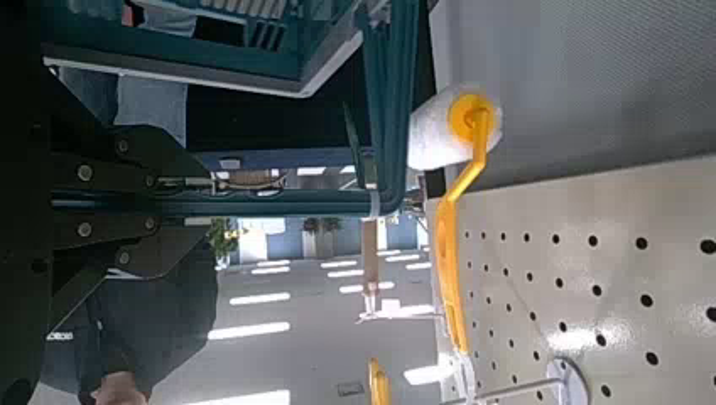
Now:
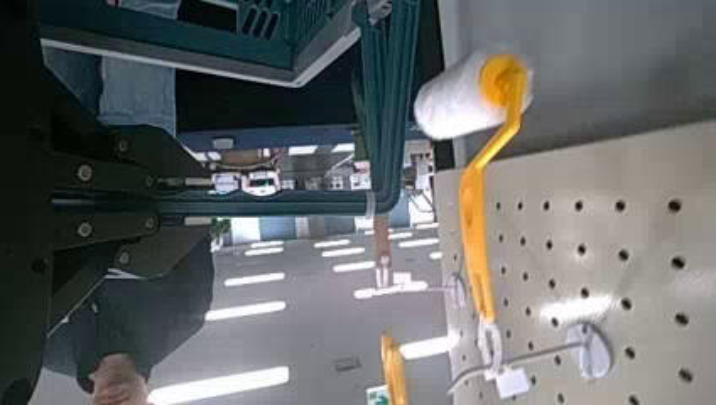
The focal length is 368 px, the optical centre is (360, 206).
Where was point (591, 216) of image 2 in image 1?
[567, 250]
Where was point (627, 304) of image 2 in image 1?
[601, 341]
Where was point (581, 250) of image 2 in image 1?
[559, 283]
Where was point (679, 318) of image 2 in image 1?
[650, 358]
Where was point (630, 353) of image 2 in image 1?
[606, 391]
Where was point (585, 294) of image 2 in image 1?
[563, 328]
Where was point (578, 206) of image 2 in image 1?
[555, 239]
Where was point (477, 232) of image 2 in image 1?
[449, 265]
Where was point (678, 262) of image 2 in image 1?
[646, 300]
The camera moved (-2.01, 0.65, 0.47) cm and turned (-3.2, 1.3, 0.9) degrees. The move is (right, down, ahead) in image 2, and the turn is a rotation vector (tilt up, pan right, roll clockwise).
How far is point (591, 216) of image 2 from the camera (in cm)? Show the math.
Match in image 1: (567, 250)
Lens distortion: small
Corrected for the turn = (567, 250) rotated by (3.2, -1.3, -0.9) degrees = (556, 226)
Shift in x = 556 - 591 = -35 px
Pixels from centre = 556 - 360 = 196 px
Depth = (focal length * move right - pixels from centre * move ahead) / shift = (368 * (-2.01) - 196 * 0.47) / (-35) = (-739.68 - 92.12) / (-35) = -831.8 / (-35) = 23.8 cm
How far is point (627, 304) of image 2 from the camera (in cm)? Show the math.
Match in image 1: (601, 341)
Lens distortion: small
Corrected for the turn = (601, 341) rotated by (3.2, -1.3, -0.9) degrees = (587, 313)
Shift in x = 587 - 627 = -40 px
Pixels from centre = 587 - 360 = 227 px
Depth = (focal length * move right - pixels from centre * move ahead) / shift = (368 * (-2.01) - 227 * 0.47) / (-40) = (-739.68 - 106.69) / (-40) = -846.37 / (-40) = 21.2 cm
